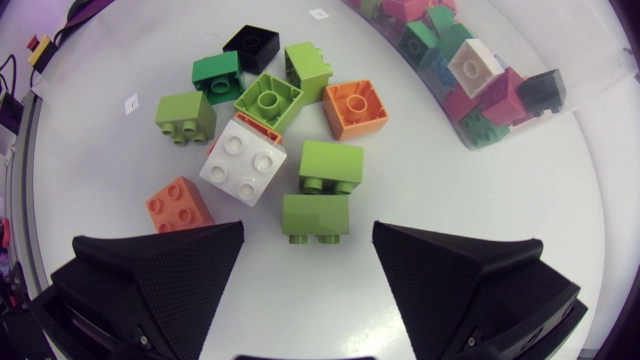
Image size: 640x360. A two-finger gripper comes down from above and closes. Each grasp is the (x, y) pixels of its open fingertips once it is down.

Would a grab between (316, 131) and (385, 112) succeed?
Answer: Yes

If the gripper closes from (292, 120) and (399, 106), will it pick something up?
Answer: No

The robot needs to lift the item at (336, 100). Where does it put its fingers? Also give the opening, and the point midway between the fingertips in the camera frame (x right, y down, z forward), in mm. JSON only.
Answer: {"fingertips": [[312, 129], [383, 103]], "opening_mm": 58, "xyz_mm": [27, -36, 150]}

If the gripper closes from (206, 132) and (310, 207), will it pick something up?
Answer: Yes

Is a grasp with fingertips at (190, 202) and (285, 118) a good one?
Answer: Yes

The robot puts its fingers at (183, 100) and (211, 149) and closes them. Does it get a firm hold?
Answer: Yes

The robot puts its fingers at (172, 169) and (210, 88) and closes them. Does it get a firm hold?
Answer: No

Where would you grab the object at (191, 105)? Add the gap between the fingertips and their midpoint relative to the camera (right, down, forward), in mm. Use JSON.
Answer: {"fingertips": [[152, 130], [239, 119]], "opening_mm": 70, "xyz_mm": [-82, -30, 140]}

